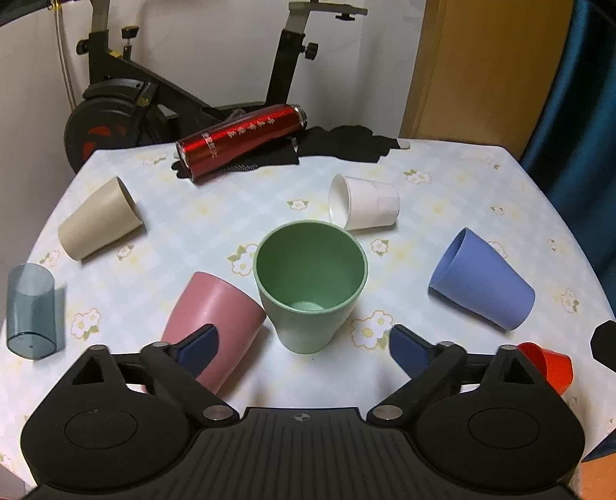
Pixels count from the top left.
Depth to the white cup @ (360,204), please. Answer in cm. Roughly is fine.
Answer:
Its depth is about 29cm.
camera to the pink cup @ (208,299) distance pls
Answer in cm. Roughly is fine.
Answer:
20cm.
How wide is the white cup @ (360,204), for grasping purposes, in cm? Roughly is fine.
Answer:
Maybe 5cm.
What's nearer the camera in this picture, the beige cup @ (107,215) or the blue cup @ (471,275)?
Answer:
The blue cup is nearer.
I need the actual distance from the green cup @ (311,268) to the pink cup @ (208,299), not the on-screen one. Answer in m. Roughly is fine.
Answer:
0.08m
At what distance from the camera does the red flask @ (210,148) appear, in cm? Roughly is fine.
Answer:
That's 35cm.
